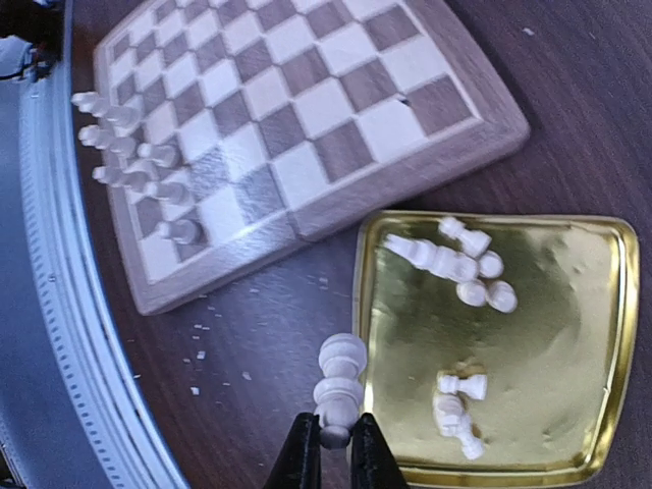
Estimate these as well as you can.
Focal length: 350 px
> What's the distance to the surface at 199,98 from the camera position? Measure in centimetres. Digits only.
22.1
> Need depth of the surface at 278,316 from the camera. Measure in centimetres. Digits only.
22.5
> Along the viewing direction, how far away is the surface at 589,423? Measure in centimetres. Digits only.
16.3
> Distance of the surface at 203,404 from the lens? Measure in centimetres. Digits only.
24.0
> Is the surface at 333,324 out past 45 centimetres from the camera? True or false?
false
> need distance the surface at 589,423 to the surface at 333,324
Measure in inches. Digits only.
7.5
